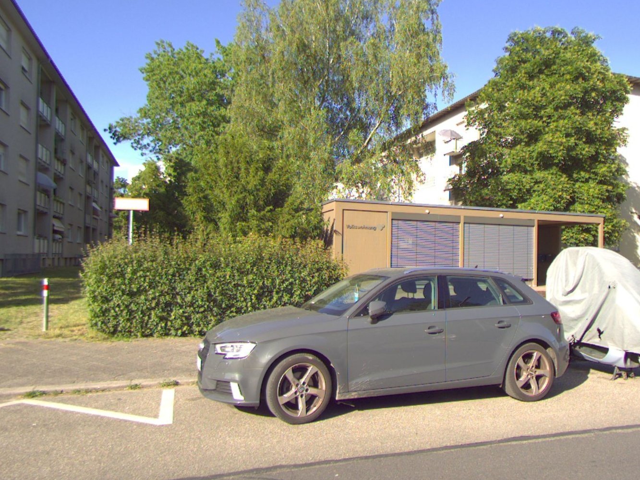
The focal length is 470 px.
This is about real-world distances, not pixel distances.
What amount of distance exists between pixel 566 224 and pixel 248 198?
16468 millimetres

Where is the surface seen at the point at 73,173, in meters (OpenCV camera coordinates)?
(-19.29, -5.02, 37.77)

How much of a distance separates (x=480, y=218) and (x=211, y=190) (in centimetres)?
924

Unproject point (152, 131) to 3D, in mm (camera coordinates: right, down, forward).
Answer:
(-13268, -8301, 38156)

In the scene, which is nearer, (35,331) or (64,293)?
(35,331)

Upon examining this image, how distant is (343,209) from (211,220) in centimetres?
418

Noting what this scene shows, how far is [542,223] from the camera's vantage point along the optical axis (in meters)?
20.8

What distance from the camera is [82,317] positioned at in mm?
8334

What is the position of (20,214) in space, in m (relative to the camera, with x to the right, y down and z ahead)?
(-15.97, -1.32, 25.75)

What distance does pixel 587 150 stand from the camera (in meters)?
22.5

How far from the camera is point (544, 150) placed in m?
22.4

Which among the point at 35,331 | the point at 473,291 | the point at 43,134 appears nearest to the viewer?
the point at 473,291

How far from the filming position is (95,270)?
823 centimetres

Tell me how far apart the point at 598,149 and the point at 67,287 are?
2426cm

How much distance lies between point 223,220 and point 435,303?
10022 mm

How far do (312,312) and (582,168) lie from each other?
23382mm

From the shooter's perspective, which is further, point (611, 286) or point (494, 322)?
point (611, 286)

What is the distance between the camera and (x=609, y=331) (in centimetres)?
609

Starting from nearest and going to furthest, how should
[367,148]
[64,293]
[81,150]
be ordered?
[64,293], [367,148], [81,150]

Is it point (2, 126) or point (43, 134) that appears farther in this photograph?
point (43, 134)

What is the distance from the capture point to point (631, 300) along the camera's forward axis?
5881 millimetres

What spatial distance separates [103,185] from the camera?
52.5 meters

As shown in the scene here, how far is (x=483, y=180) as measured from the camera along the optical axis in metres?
26.0
